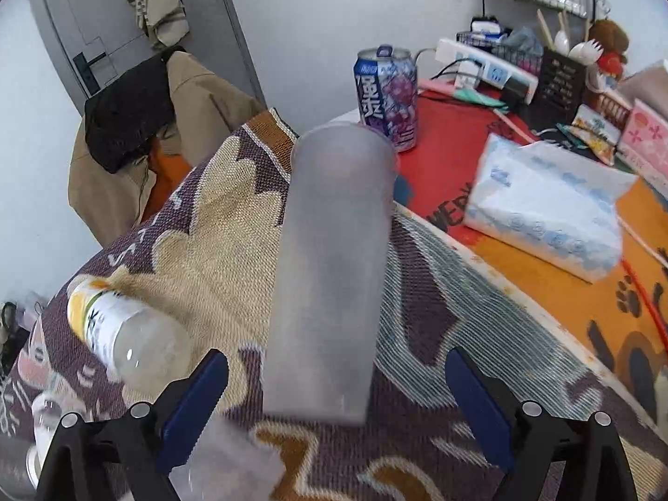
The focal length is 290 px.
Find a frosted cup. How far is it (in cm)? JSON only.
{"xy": [323, 330], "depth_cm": 14.4}
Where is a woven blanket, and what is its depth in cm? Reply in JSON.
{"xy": [382, 498], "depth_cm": 12.9}
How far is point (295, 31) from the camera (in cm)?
84.5
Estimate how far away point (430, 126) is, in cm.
32.0
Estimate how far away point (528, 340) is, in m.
0.16
